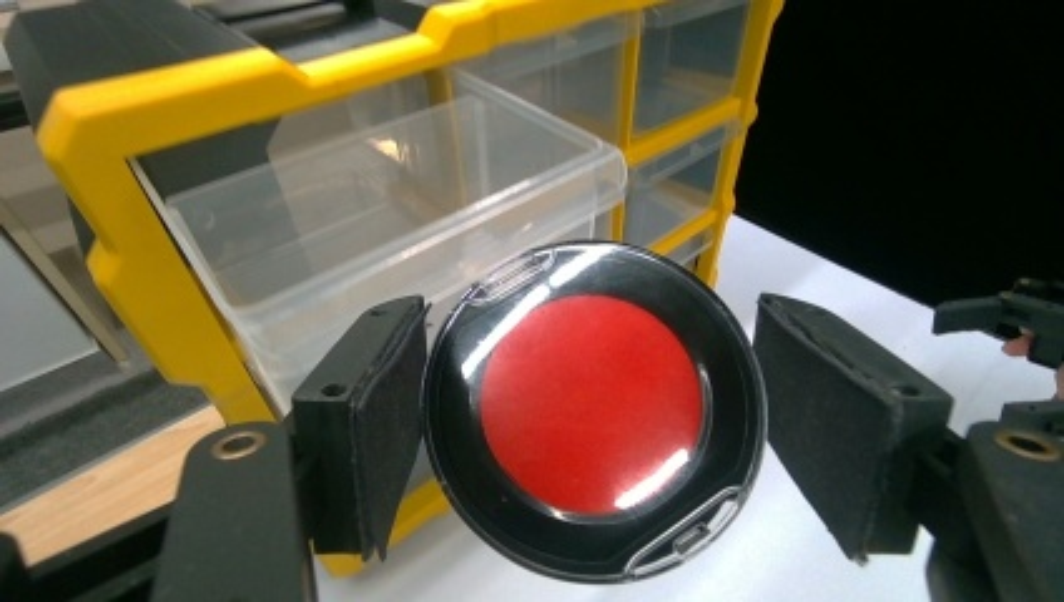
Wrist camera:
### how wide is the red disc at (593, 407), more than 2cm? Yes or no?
yes

